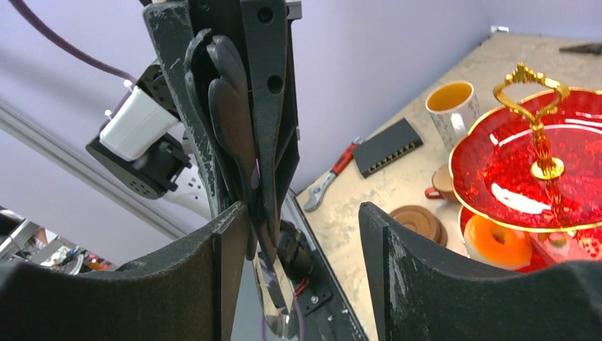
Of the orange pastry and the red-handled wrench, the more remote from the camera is the red-handled wrench.
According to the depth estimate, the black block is 744 mm from the camera.
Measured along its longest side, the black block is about 158 mm.
